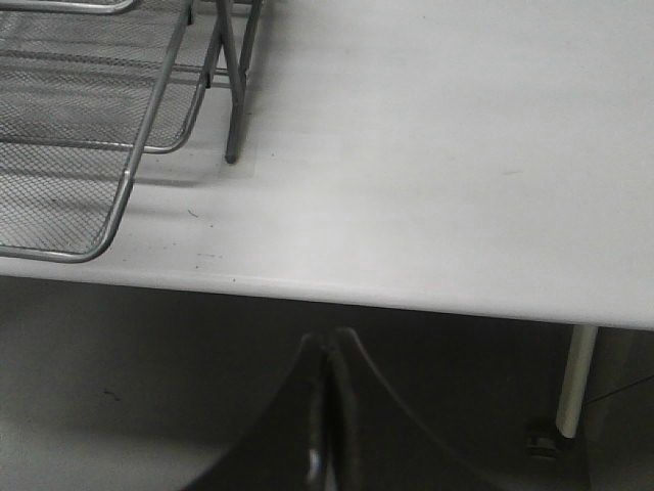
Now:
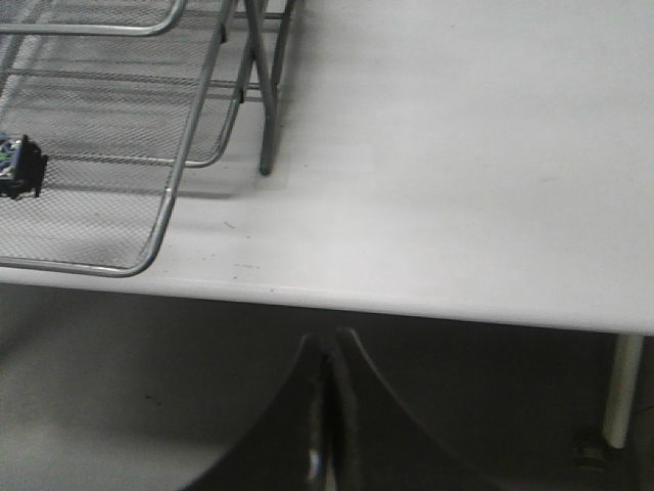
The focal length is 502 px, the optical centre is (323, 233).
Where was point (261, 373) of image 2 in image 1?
[224, 368]
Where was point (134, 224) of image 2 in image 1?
[90, 209]
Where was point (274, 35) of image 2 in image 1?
[244, 20]
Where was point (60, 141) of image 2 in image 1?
[17, 124]
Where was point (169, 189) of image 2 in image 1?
[126, 172]
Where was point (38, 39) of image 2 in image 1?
out of view
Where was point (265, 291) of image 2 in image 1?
[228, 280]
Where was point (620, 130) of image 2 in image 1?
[582, 128]
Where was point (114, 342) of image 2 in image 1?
[72, 335]
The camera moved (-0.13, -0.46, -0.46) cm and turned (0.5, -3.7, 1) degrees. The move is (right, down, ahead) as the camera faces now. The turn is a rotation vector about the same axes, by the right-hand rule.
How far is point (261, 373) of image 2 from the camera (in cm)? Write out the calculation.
Match in image 1: (224, 368)
Lens distortion: small
Corrected for the turn = (224, 368) rotated by (-0.5, 3.7, -1) degrees = (259, 373)
Parallax in x = 259 - 261 = -2 px, too small to triangulate
Depth by eye: about 111.1 cm
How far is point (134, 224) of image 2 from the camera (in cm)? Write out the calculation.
Match in image 1: (90, 209)
Lens distortion: small
Corrected for the turn = (90, 209) rotated by (-0.5, 3.7, -1) degrees = (128, 218)
Parallax in x = 128 - 134 = -6 px, too small to triangulate
Depth by eye: about 43.5 cm
